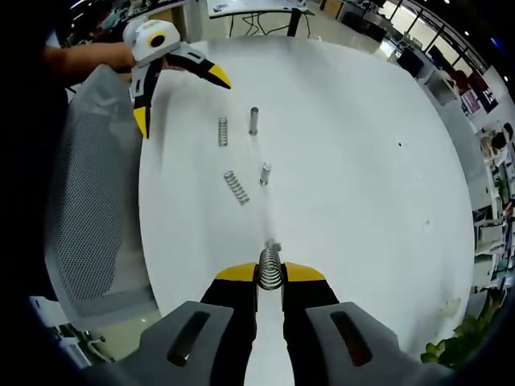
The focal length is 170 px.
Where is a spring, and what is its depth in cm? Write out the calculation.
Location: (240, 195)
Endpoints: (227, 172), (245, 203)
Size in pixels = √((245 − 227)² + (203 − 172)²) = 36 px
Physical size ≈ 5.6 cm
Depth = focal length × physical size ÷ size in pixels = 170 × 5.6 ÷ 36 = 26.4 cm
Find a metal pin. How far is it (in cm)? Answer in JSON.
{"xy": [254, 110], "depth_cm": 22.8}
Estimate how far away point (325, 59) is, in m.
0.40
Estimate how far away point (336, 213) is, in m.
0.26
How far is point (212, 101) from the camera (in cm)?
29.7
